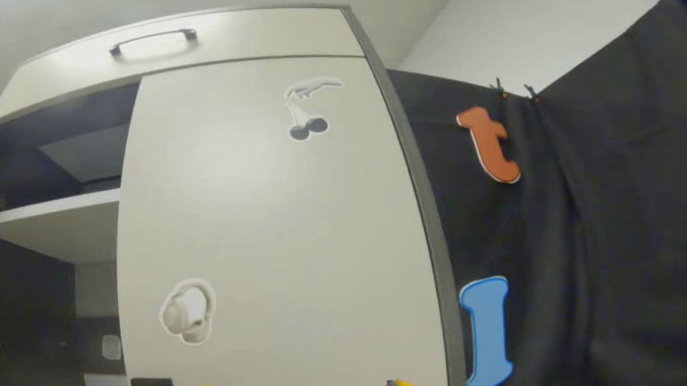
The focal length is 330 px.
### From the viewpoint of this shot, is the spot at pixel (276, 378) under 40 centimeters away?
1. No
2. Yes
2.

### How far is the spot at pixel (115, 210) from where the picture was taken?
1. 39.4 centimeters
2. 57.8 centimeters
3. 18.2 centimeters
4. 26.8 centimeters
4.

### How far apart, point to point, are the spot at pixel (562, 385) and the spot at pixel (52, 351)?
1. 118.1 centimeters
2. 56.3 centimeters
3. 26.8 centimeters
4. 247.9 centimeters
1.

